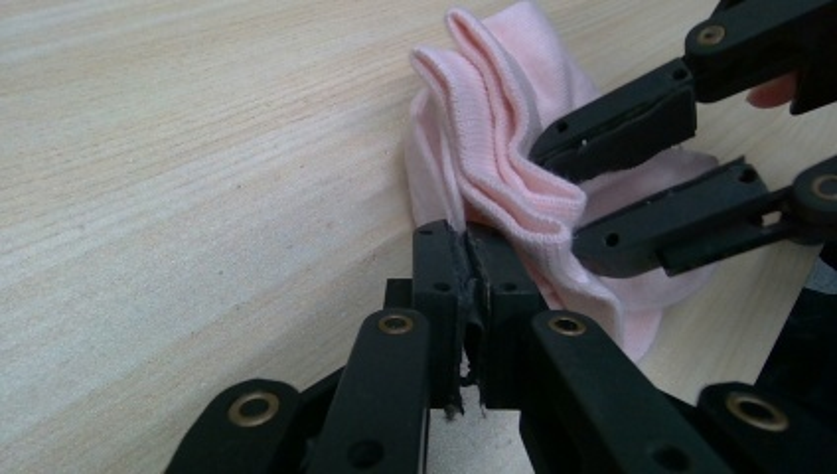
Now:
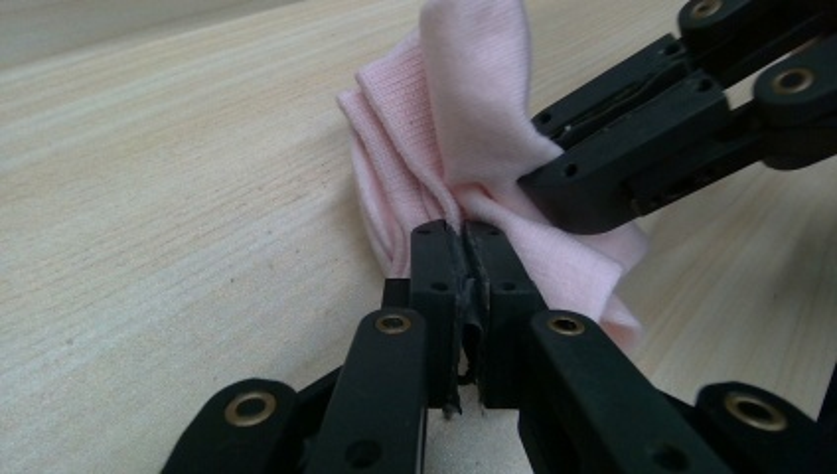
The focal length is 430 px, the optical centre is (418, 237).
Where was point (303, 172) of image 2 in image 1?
[309, 94]
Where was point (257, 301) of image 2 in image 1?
[263, 207]
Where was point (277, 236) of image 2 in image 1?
[283, 150]
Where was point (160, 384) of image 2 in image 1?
[169, 272]
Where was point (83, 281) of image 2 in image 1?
[94, 173]
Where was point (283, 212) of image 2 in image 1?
[289, 129]
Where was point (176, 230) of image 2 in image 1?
[185, 135]
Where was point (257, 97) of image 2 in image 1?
[266, 18]
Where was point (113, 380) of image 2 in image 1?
[124, 265]
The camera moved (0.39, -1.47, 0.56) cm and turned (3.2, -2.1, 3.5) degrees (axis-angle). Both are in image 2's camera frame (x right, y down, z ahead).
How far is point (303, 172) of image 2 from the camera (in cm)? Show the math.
In image 1: (309, 94)
Lens distortion: small
Corrected for the turn = (309, 94) rotated by (-3.2, 2.1, -3.5) degrees = (320, 128)
Shift in y = 128 - 172 = -44 px
Pixels from centre = 128 - 237 = -109 px
Depth = (focal length · move down - pixels from centre · move ahead) / shift = (430 · (-1.47) - (-109) · 0.56) / (-44) = (-632.1 - (-61.04)) / (-44) = -571.06 / (-44) = 13.0 cm
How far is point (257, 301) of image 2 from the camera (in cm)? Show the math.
In image 1: (263, 207)
Lens distortion: small
Corrected for the turn = (263, 207) rotated by (-3.2, 2.1, -3.5) degrees = (280, 240)
Shift in y = 240 - 301 = -61 px
Pixels from centre = 240 - 237 = 3 px
Depth = (focal length · move down - pixels from centre · move ahead) / shift = (430 · (-1.47) - 3 · 0.56) / (-61) = (-632.1 - 1.68) / (-61) = -633.78 / (-61) = 10.4 cm
